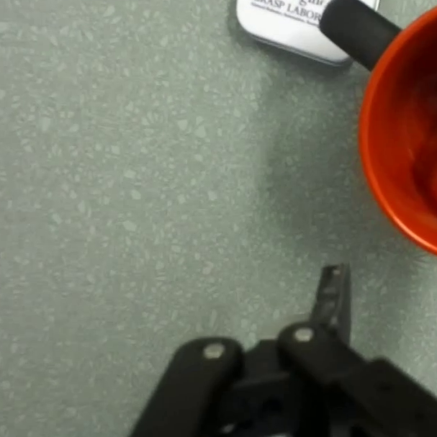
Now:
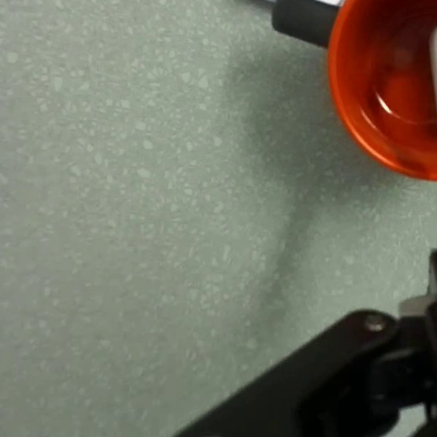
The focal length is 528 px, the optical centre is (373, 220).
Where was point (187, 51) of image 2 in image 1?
[186, 97]
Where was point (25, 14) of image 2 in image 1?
[17, 50]
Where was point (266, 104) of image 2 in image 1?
[268, 158]
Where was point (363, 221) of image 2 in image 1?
[368, 292]
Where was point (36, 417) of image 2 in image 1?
out of view
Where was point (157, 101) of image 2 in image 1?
[149, 148]
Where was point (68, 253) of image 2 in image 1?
[41, 307]
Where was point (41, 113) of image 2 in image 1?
[25, 155]
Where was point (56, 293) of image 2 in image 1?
[24, 351]
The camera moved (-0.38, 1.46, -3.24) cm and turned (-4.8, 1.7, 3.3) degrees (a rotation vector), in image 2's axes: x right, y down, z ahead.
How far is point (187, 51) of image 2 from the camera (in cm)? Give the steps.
Same point in image 1: (186, 97)
Lens distortion: small
Corrected for the turn = (186, 97) rotated by (4.8, -1.7, -3.3) degrees = (155, 60)
Disparity in x = 155 - 187 = -32 px
Pixels from centre = 155 - 373 = -218 px
Depth = (focal length · move right - pixels from centre · move ahead) / disparity = (528 · (-0.38) - (-218) · (-3.24)) / (-32) = (-200.64 - 706.32) / (-32) = -906.96 / (-32) = 28.3 cm
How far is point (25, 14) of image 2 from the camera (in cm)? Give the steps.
Same point in image 1: (17, 50)
Lens distortion: small
Corrected for the turn = (17, 50) rotated by (4.8, -1.7, -3.3) degrees = (-29, 18)
Disparity in x = -29 - 25 = -54 px
Pixels from centre = -29 - 373 = -402 px
Depth = (focal length · move right - pixels from centre · move ahead) / disparity = (528 · (-0.38) - (-402) · (-3.24)) / (-54) = (-200.64 - 1302.48) / (-54) = -1503.12 / (-54) = 27.8 cm
